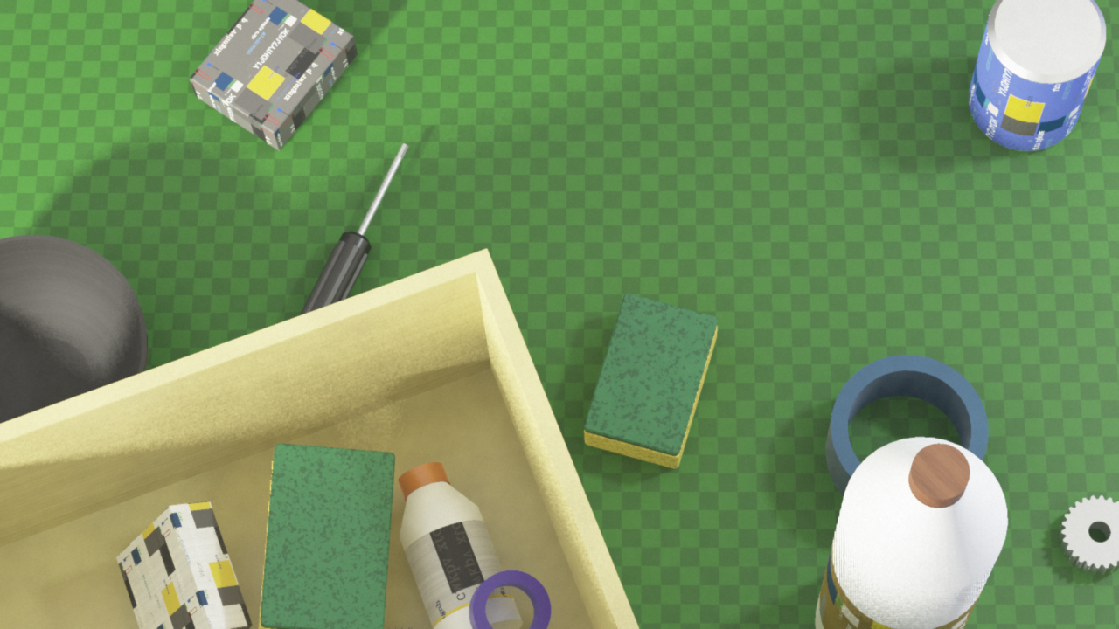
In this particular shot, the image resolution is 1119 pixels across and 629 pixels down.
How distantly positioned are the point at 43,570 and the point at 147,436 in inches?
5.37

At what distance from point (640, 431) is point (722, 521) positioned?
0.257 feet

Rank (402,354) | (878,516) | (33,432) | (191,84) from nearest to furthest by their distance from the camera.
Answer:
(878,516) → (33,432) → (402,354) → (191,84)

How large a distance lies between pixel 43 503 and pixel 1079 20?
27.96 inches

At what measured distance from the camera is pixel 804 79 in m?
1.75

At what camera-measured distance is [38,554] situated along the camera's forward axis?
1640mm

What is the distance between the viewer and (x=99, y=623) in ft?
5.33

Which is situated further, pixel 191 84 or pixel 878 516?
pixel 191 84

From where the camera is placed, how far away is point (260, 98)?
1720 millimetres

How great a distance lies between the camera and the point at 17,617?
162.6 cm

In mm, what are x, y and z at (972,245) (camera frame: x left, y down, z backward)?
(-269, -45, -1700)

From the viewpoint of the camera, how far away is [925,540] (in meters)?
1.35

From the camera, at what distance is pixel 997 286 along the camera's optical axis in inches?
66.49

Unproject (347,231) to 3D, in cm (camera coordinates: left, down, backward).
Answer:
(13.8, -5.4, -169.6)

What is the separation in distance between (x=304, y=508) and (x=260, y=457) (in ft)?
0.37

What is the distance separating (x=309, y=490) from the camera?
1.56m

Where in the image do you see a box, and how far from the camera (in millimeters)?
[274, 67], 1728 millimeters

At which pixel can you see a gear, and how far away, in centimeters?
(1080, 538), 161.0 centimeters

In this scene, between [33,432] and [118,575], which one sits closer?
[33,432]
